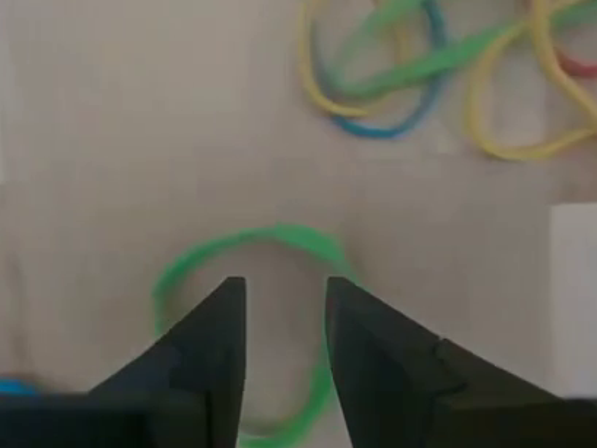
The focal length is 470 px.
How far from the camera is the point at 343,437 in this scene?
0.129 m

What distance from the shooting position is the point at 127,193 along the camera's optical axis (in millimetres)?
120

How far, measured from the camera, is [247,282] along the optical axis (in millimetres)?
124

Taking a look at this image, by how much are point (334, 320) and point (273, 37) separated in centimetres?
7.2

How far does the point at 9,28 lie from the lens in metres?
0.115

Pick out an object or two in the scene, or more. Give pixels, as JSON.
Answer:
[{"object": "single green band", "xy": [247, 334]}]

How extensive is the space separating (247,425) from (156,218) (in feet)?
0.201

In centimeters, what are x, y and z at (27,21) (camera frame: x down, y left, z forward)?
(-5.3, 7.1, 11.5)

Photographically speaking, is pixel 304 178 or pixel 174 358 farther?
pixel 304 178

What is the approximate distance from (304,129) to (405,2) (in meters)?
0.040

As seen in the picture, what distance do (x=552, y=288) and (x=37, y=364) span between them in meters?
0.139

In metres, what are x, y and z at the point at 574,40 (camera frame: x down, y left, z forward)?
(-0.046, -0.068, 0.127)

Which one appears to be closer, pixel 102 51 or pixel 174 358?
pixel 174 358

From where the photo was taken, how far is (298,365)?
127 mm

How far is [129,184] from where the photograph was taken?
0.120m

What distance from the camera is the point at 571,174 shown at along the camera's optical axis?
5.10 inches

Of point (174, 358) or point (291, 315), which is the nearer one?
point (174, 358)

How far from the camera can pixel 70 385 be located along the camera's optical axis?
12.2 cm
